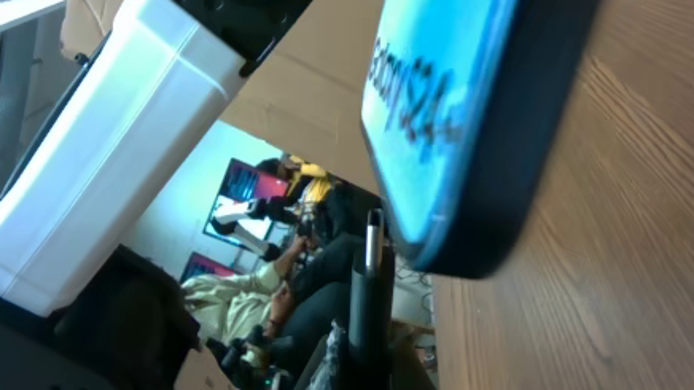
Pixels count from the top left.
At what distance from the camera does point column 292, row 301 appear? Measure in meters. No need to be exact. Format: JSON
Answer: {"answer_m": 2.1}
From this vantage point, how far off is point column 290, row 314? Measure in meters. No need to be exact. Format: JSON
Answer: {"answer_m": 2.1}
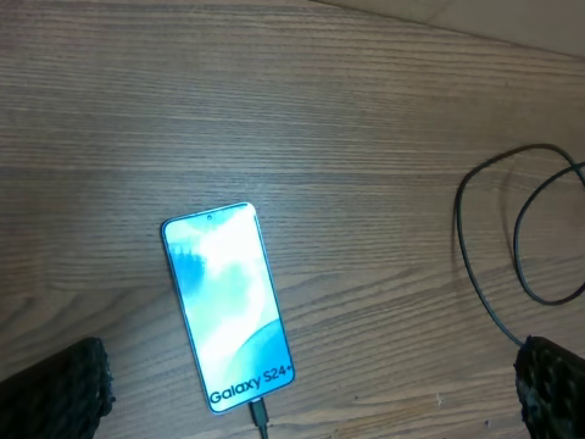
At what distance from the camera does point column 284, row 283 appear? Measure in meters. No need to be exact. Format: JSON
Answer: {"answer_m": 0.3}
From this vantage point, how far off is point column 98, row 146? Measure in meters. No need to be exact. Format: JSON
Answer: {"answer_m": 0.3}
